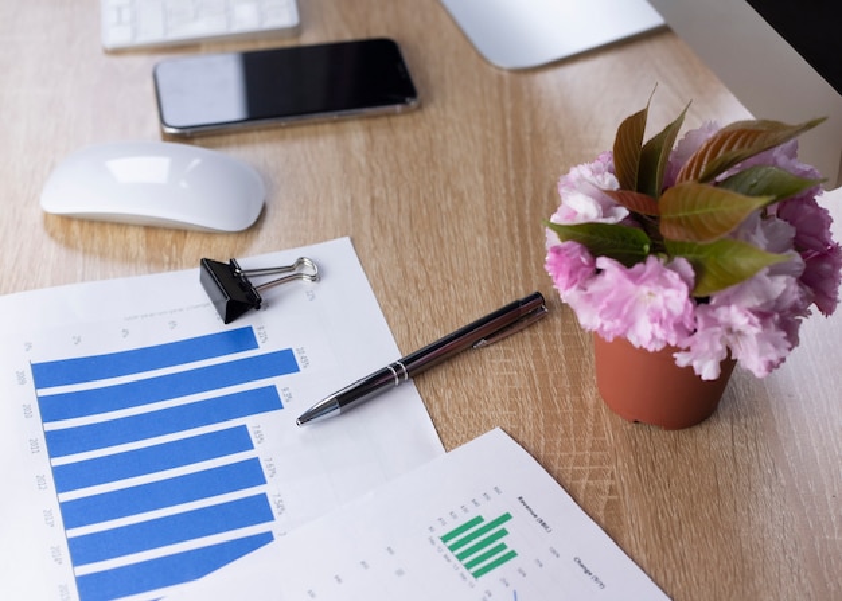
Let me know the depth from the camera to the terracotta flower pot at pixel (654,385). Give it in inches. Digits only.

27.8

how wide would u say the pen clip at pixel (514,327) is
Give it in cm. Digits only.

0.5

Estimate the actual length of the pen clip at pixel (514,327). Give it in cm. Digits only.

3.9

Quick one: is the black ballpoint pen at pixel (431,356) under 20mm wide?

Yes.

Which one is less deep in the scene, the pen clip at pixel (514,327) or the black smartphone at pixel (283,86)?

pen clip

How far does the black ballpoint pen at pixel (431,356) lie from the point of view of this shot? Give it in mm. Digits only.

750

